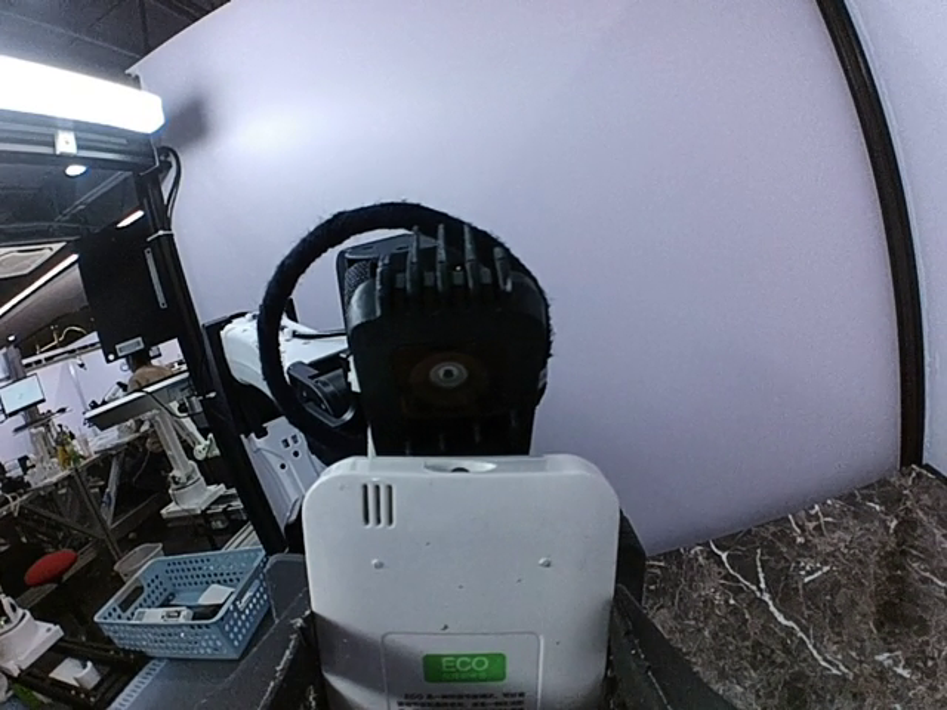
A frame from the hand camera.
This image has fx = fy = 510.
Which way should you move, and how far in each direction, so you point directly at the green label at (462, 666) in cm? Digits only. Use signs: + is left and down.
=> [0.0, 0.2]
